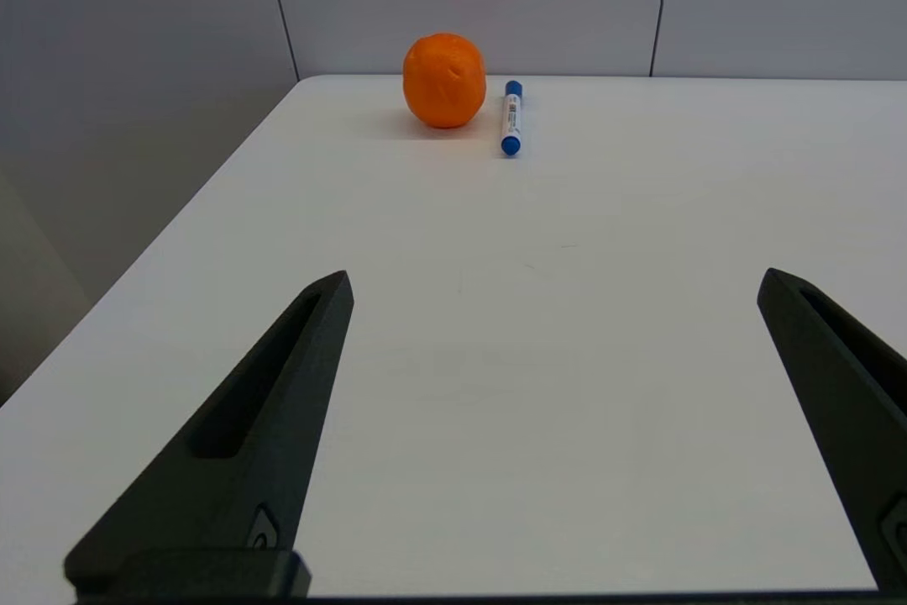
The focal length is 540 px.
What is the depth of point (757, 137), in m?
0.490
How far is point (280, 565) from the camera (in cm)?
5.9
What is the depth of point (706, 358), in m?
0.278
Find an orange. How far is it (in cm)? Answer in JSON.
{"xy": [444, 85], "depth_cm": 45.5}
